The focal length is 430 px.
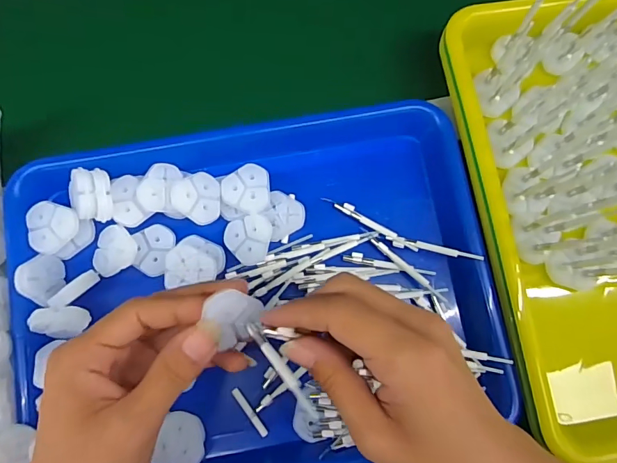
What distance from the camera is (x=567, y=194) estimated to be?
1.067 feet

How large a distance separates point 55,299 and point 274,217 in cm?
16.1

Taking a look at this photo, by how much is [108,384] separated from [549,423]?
0.268 metres

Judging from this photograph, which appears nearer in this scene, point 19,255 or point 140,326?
point 140,326

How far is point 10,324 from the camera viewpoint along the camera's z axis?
0.943 ft

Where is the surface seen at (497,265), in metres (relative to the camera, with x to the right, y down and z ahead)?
(0.132, 0.025, 0.308)

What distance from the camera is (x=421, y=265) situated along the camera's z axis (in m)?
0.332

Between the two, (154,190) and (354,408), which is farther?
(154,190)

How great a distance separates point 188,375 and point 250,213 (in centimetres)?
13.6

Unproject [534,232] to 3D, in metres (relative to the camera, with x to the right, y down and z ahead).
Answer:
(0.165, 0.002, 0.320)

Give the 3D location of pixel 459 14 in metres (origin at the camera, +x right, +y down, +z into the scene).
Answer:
(0.113, -0.162, 0.332)

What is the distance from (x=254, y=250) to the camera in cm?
31.6

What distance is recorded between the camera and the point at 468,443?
18.5 cm

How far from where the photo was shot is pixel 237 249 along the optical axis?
1.048 feet

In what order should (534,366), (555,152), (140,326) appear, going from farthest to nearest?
(555,152) > (534,366) > (140,326)

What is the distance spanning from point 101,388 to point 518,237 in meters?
0.293

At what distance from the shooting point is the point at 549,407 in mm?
281

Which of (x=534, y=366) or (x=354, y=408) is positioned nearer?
(x=354, y=408)

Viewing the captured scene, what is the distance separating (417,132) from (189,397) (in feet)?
0.859

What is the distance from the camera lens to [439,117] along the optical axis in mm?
329

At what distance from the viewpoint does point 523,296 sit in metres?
0.296

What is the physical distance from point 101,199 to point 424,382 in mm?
247

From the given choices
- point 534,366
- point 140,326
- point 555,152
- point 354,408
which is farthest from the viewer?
point 555,152
